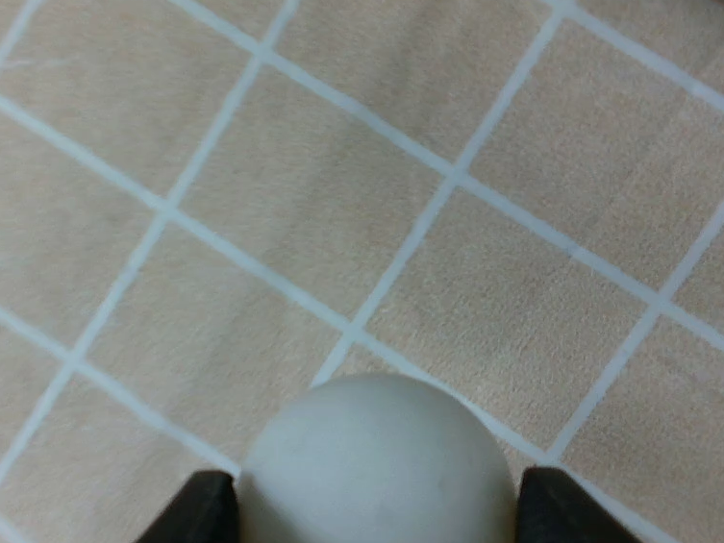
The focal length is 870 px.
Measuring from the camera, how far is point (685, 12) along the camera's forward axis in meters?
0.180

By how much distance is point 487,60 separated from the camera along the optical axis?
0.186 metres

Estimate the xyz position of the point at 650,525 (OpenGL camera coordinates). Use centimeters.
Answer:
(5.9, -5.2, -17.9)

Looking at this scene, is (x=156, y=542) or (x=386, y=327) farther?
(x=386, y=327)

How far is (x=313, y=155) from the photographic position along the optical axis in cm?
19.0

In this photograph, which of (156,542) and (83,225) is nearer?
(156,542)

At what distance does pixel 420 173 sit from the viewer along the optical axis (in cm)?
18.7

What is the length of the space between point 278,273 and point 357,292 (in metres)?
0.018

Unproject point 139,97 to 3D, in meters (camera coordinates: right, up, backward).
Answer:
(-0.050, 0.039, -0.197)

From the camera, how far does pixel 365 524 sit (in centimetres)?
10.7

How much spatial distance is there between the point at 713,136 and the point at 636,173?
0.016m

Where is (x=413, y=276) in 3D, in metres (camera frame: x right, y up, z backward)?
(0.011, -0.001, -0.186)

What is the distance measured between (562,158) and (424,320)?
0.145 feet

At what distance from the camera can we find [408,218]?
18.7cm

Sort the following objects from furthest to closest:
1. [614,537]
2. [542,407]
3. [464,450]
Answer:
[542,407], [464,450], [614,537]

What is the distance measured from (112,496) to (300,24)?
0.113 metres

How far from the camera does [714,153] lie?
179mm

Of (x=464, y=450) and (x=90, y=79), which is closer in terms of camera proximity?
(x=464, y=450)

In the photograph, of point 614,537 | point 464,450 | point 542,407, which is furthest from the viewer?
point 542,407

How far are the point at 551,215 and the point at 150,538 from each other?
0.115 m

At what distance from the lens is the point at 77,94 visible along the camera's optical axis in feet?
0.660

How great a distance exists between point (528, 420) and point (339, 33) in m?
0.092

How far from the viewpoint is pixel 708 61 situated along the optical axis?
0.179 metres
